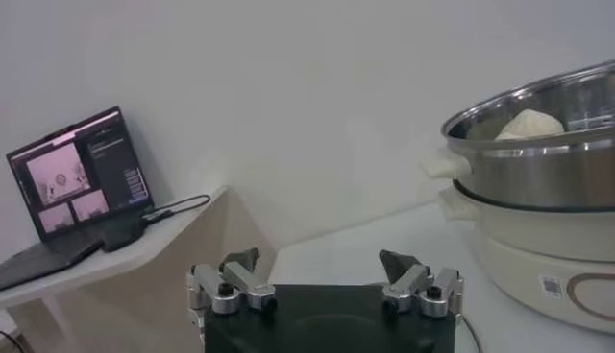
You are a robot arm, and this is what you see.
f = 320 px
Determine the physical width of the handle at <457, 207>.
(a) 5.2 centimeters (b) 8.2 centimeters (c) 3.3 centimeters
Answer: c
